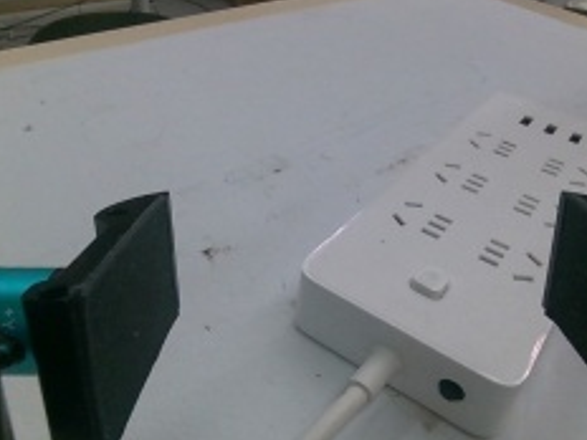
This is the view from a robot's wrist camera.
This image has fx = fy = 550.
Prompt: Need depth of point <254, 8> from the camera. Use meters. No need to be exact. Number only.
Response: 0.53

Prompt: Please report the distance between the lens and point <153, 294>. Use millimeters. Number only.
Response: 95

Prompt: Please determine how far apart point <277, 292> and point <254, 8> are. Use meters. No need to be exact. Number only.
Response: 0.38

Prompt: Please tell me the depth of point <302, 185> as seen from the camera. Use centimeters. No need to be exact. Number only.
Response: 30

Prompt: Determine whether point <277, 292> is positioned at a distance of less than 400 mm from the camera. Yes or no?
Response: yes

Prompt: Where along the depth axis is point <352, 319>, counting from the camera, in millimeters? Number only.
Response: 193

